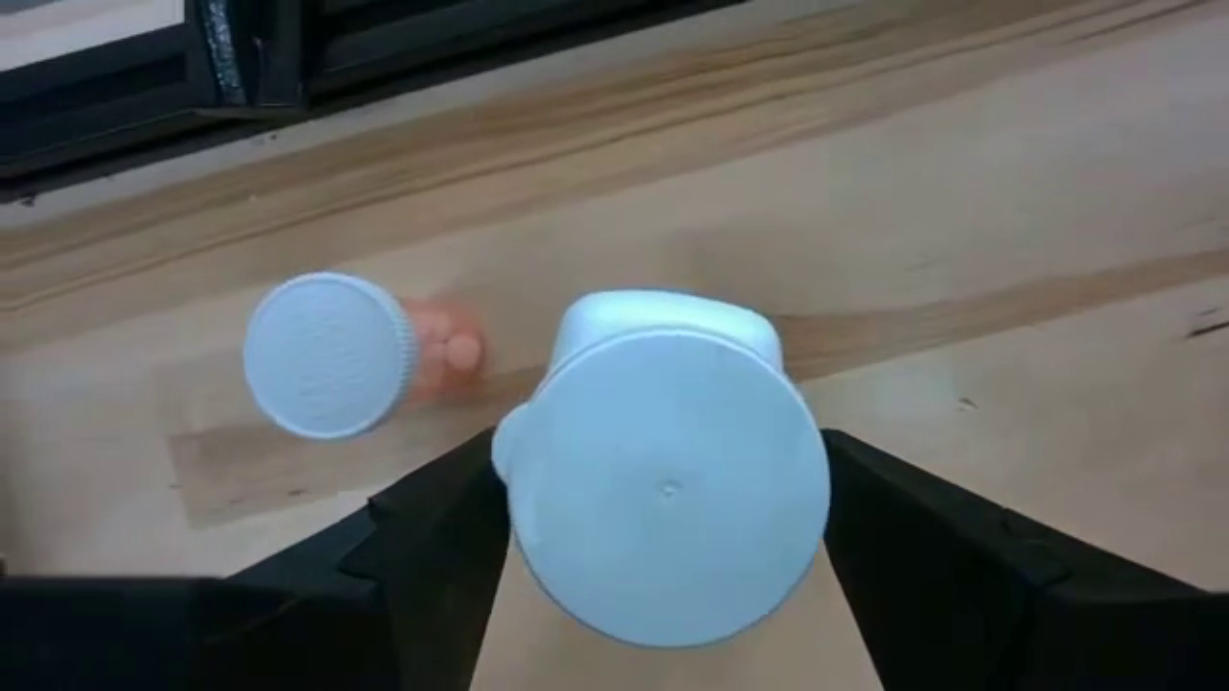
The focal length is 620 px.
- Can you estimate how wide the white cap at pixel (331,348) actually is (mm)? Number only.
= 26
